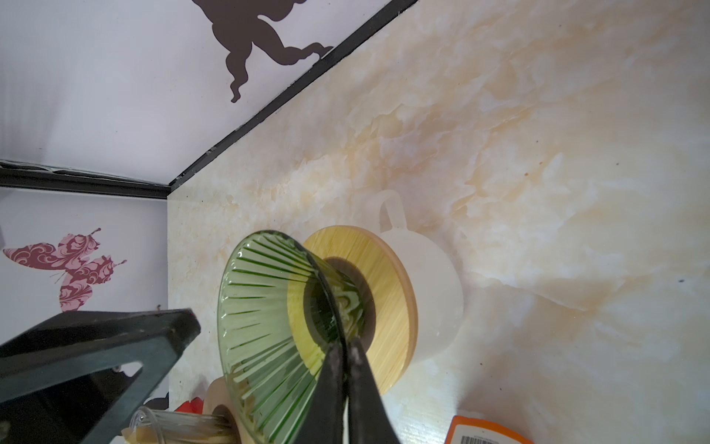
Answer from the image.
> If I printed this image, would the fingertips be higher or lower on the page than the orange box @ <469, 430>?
higher
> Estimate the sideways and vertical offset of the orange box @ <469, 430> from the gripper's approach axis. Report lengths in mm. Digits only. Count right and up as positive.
[92, -126]
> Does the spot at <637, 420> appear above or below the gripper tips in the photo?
below
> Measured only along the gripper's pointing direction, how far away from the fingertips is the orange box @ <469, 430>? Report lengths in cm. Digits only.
3.1
